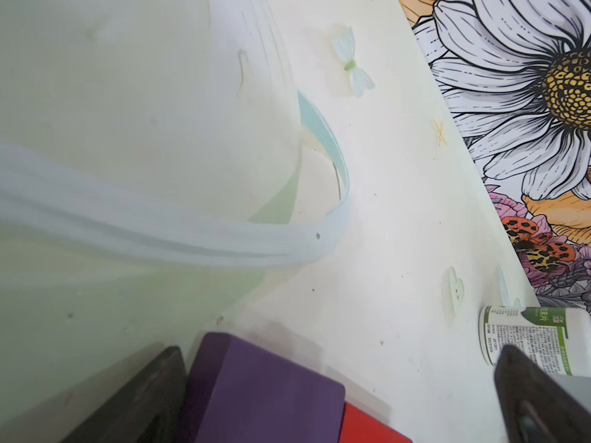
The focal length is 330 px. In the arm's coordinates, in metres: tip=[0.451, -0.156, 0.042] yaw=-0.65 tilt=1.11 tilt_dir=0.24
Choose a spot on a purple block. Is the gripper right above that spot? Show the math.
Purple block: at (259, 401)
Going straight down, the gripper lands at: (283, 356)
Gap right in the picture ≈ -0.009 m
Gap up in the picture ≈ -0.010 m
Picture right, in the arm's axes = (cos(yaw), sin(yaw)) = (cos(-0.65), sin(-0.65)) = (0.796, -0.605)
Picture up, in the arm's axes = (-sin(yaw), cos(yaw)) = (0.605, 0.796)
Move = gap right × picture right + gap up × picture up = -0.009 × (0.796, -0.605) + (-0.010) × (0.605, 0.796) = (-0.013, -0.003) m
Goal = tip + move = (0.451, -0.156) + (-0.013, -0.003) = (0.438, -0.159) m
Length of the move = √((-0.013)² + (-0.003)²) = 0.013 m
Lined up (within 0.02 m)? 0.013 < 0.02, so yes
